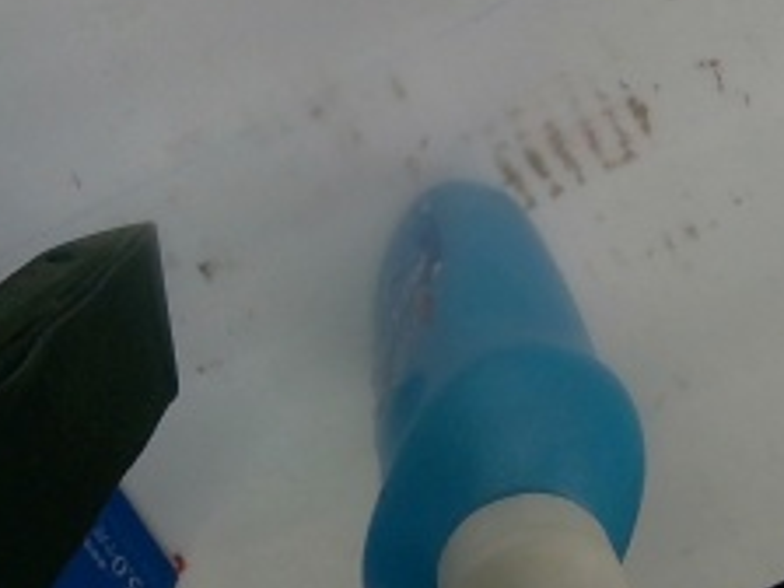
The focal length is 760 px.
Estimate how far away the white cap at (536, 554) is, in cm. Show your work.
Physical size: about 2.9 cm
Edges: (442, 554), (614, 554)
Apparent size = 614 - 442 = 172 px
Distance = focal length * physical size / apparent size = 760 * 2.9 / 172 = 12.8 cm
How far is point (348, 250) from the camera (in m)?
0.301
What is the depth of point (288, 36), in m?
0.280
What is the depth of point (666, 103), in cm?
29.9
